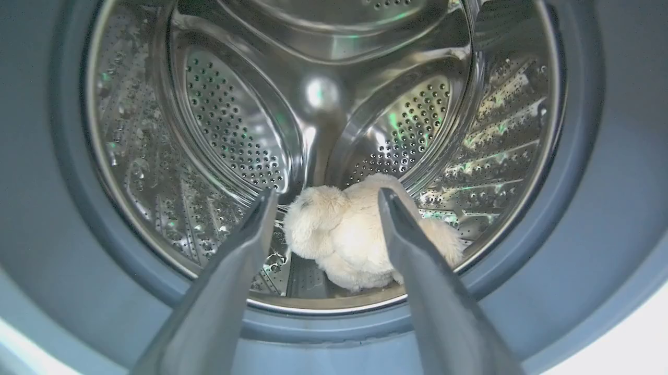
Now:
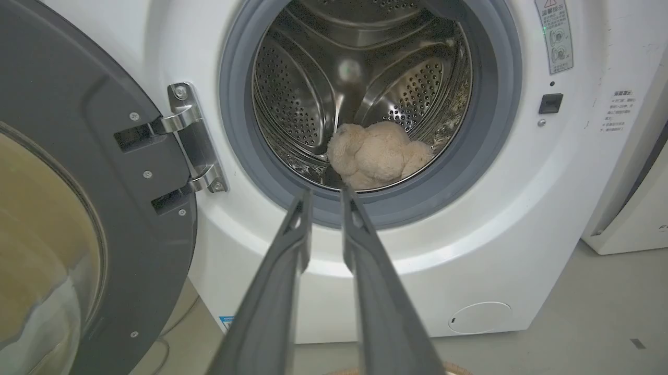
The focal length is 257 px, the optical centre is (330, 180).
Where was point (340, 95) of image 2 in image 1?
[309, 126]
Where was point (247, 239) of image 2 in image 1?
out of view
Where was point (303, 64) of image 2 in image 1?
[255, 84]
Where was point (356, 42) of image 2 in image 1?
[329, 54]
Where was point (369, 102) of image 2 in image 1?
[351, 136]
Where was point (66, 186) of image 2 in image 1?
out of view
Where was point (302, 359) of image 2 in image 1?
out of view
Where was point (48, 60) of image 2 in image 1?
out of view
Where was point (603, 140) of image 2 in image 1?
out of view
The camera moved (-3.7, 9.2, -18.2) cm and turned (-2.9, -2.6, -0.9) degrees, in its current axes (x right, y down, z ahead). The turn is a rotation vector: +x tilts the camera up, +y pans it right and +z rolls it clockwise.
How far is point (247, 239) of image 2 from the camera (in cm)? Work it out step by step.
In image 1: out of view, so can't triangulate
Estimated depth: about 38.0 cm
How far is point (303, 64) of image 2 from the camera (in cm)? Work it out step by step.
In image 1: (255, 84)
Lens distortion: small
Corrected for the turn = (255, 84) rotated by (2.9, 2.6, 0.9) degrees = (268, 69)
Disparity in x = 268 - 303 = -35 px
Pixels from centre = 268 - 330 = -62 px
Depth = (focal length * move right - pixels from centre * move ahead) / disparity = (257 * (-3.7) - (-62) * (-18.2)) / (-35) = (-950.9 - 1128.4) / (-35) = -2079.3 / (-35) = 59.4 cm
